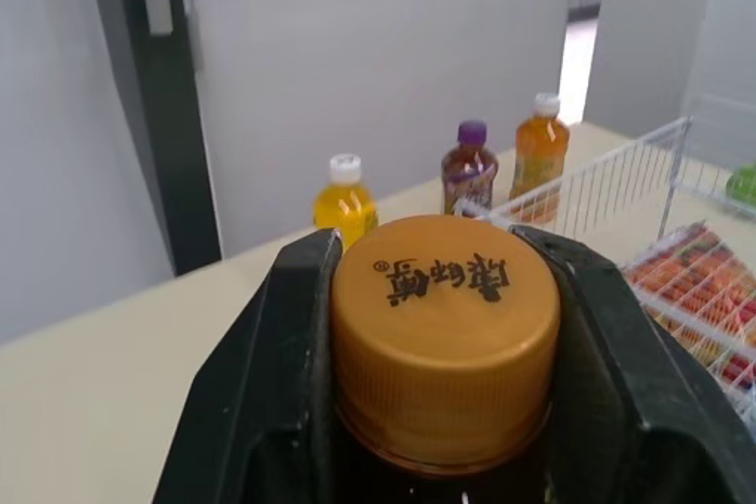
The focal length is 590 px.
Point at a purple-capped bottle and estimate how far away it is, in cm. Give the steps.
Pixel: (470, 165)
Edge pixels: (441, 167), (498, 167)
Size in pixels = 498 - 441 = 57 px
Physical size ≈ 5.8 cm
Depth = focal length · physical size / size in pixels = 590 · 5.8 / 57 = 60.0 cm
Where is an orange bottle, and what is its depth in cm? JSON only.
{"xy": [542, 136], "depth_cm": 66.5}
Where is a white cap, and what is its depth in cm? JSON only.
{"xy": [345, 165], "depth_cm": 52.4}
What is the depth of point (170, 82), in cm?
68.8
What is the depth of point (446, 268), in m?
0.078
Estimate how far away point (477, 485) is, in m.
0.072
